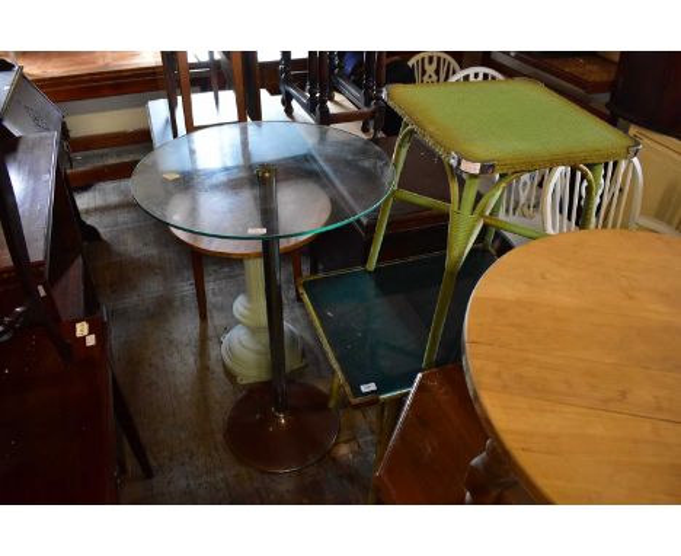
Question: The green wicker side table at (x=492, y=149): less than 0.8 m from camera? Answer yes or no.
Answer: no

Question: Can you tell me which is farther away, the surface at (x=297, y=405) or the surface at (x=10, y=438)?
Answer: the surface at (x=297, y=405)

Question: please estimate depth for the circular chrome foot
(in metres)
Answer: around 2.82 m

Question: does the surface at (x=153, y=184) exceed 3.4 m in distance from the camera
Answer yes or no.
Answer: no

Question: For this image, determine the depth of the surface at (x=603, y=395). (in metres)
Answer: around 1.53 m

